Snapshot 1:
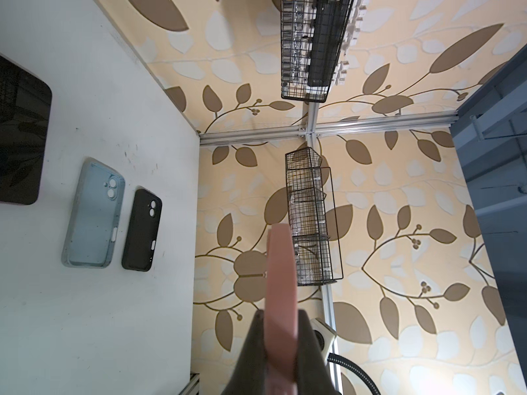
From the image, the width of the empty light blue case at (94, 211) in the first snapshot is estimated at 0.07 metres.
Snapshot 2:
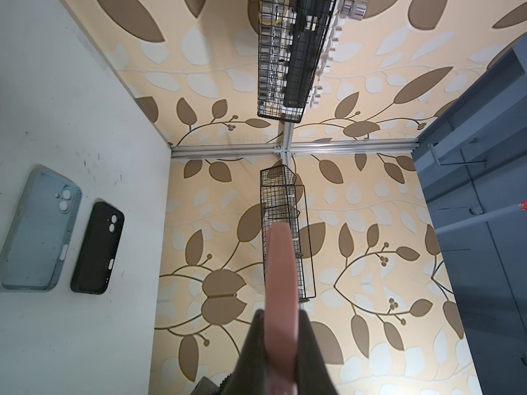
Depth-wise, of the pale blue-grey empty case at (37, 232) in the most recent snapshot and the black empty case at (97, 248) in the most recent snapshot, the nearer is the pale blue-grey empty case.
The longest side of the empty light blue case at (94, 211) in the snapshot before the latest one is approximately 0.15 metres.
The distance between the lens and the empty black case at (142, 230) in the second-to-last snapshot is 0.45 metres.
